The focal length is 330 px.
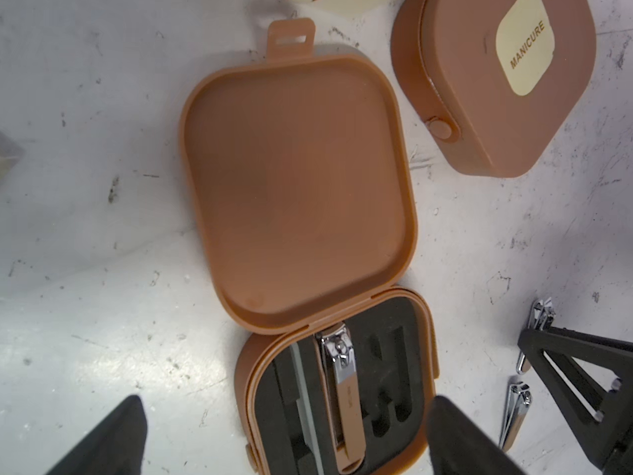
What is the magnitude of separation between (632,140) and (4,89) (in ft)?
1.368

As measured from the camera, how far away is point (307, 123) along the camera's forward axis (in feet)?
0.502

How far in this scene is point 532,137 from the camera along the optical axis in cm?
19.2

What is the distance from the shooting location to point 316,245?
6.37 inches

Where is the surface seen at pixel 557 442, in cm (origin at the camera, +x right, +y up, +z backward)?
(21.8, -17.5, -33.1)

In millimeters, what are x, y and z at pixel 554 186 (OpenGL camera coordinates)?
(173, 35, -259)

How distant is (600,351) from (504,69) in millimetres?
171

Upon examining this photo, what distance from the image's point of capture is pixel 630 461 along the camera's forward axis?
0.198 metres

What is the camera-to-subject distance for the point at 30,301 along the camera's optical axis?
0.117 meters

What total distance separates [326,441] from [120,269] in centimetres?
13.0

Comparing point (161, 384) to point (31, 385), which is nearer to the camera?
point (31, 385)

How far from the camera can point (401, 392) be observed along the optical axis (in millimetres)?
204

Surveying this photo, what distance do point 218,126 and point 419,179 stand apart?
0.117 m

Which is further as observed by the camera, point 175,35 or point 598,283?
point 598,283

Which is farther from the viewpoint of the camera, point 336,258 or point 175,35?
point 336,258

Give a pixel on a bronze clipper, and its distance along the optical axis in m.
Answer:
(345,396), 0.176 m

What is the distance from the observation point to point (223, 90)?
133mm

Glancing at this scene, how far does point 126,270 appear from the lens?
0.131m
